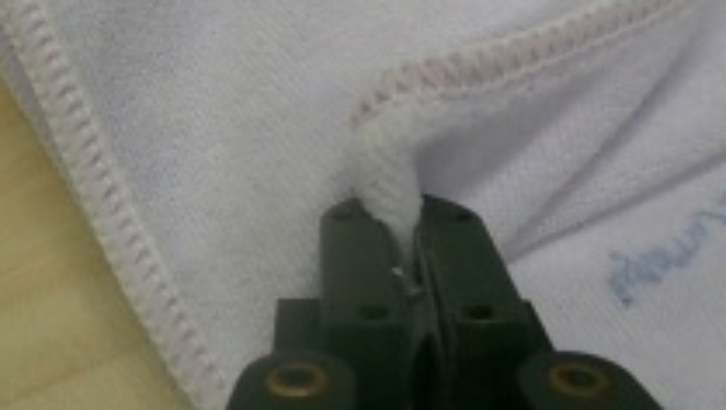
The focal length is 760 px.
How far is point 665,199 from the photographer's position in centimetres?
12.5

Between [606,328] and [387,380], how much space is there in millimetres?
44

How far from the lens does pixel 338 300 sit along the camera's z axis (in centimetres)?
8.1

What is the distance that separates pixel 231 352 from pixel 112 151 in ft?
0.11

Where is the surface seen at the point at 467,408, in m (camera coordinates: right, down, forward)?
(0.010, 0.020, 0.076)

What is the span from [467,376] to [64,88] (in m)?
0.06

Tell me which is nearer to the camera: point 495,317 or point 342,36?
point 495,317

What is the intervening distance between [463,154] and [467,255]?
2.9 cm

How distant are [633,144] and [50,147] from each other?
94mm

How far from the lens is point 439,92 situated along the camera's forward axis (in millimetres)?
112

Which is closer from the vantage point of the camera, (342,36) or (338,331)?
(338,331)

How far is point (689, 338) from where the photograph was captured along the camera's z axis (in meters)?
0.11

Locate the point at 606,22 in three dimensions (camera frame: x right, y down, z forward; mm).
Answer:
(42, -32, 134)

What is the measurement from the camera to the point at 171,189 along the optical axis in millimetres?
104

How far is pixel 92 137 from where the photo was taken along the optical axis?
0.315 ft

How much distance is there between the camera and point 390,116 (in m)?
0.11

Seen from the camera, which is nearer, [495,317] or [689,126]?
[495,317]

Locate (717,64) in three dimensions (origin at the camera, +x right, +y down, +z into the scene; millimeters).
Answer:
(65, -26, 143)

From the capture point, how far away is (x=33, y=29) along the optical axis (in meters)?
0.10

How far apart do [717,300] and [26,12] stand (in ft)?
0.35

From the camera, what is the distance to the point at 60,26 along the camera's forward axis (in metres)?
0.11
